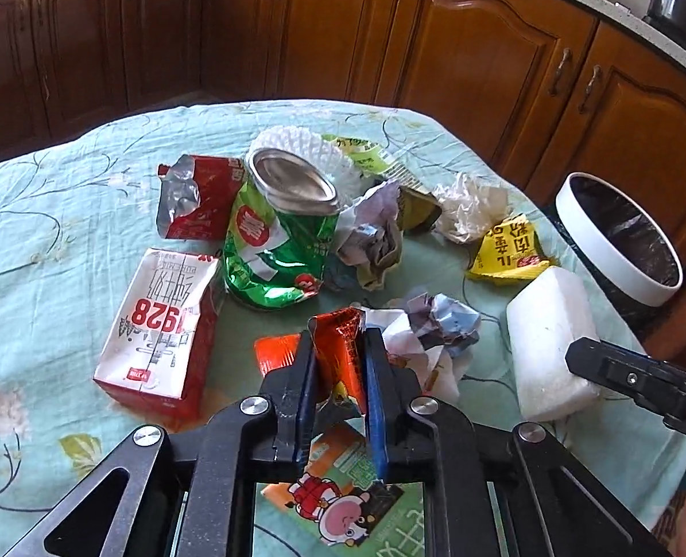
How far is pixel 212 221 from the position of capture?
0.676ft

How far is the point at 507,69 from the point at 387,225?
0.649 metres

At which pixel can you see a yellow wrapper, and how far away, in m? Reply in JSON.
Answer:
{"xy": [509, 249], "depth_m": 0.226}

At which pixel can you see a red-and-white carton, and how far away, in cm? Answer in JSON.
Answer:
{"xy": [162, 332], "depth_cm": 15.3}

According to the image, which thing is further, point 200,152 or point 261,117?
point 261,117

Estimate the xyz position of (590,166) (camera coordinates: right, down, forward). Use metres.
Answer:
(0.528, -0.224, 0.590)

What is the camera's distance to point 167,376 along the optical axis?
0.138 metres

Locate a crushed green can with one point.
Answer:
[279,240]

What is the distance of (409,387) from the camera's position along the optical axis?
0.087 meters

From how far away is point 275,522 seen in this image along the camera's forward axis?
0.428 ft

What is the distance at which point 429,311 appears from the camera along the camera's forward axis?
0.172 m

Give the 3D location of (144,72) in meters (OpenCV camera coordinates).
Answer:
(-0.790, -0.800, 1.064)

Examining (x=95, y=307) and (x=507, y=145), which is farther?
(x=507, y=145)

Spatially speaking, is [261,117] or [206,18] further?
[206,18]

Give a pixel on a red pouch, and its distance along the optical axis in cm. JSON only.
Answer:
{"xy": [196, 203], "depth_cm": 19.0}

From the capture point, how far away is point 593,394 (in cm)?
14.3

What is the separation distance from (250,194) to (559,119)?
2.295 ft

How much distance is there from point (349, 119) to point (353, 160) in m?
0.144

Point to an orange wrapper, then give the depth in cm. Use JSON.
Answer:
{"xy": [340, 355], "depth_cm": 10.3}

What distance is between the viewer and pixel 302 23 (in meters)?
0.842

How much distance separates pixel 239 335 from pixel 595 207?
47.9cm

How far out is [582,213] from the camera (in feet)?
0.975
